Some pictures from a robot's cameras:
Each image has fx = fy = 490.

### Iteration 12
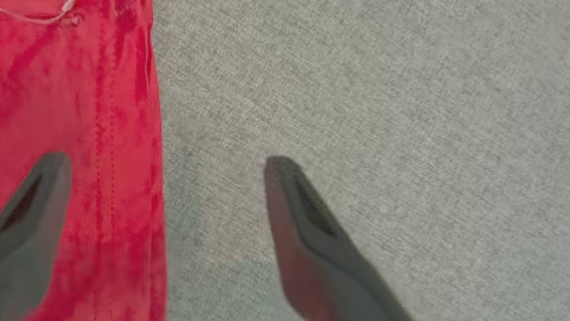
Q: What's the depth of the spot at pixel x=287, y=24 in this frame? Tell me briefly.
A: Estimated at 18.4 cm.
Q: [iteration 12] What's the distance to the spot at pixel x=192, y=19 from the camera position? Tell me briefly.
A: Roughly 16.9 cm from the viewpoint.

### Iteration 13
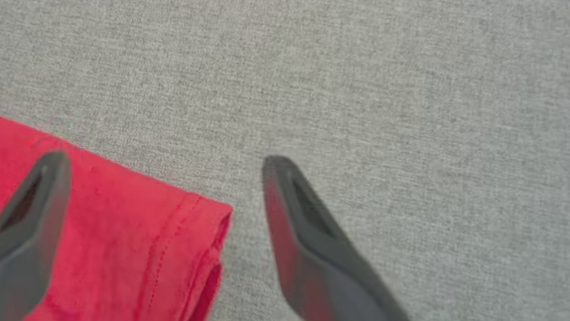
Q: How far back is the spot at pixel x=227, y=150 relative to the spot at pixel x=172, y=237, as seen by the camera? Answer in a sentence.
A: That's about 3.1 cm.
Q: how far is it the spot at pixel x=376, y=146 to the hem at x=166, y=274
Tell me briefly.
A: About 9.8 cm apart.
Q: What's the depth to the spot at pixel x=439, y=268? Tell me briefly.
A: Depth: 20.5 cm.
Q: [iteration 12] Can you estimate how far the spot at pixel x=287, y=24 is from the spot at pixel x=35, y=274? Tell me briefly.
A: Close to 13.6 cm.
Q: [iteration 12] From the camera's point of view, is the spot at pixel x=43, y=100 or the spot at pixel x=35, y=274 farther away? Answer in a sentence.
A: My answer is the spot at pixel x=43, y=100.
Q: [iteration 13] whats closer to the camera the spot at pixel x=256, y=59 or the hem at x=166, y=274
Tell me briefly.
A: Going with the hem at x=166, y=274.
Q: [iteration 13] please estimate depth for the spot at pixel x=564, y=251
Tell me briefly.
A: Estimated at 21.3 cm.
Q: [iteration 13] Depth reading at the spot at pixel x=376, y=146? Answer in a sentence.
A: The camera is 21.3 cm from the spot at pixel x=376, y=146.
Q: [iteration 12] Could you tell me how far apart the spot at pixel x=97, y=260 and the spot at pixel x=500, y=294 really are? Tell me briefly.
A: Around 16.2 cm.
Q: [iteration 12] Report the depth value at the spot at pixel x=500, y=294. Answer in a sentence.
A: Its depth is about 22.8 cm.
